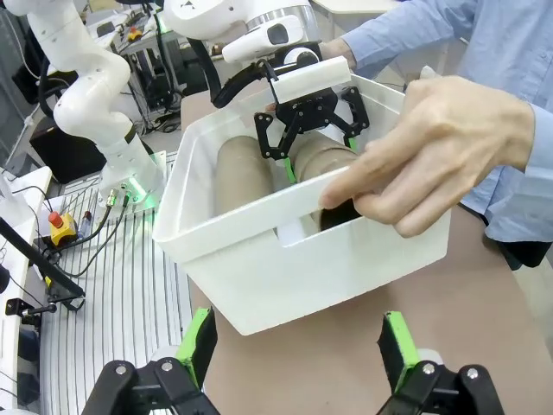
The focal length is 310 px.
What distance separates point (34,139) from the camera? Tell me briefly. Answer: Close to 1737 mm.
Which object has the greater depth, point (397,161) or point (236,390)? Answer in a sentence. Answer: It's point (236,390).
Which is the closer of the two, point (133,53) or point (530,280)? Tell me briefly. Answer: Point (530,280).
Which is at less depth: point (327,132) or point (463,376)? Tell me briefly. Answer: Point (463,376), by the look of it.
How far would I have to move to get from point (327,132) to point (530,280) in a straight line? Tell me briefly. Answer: Straight line: 1654 mm.
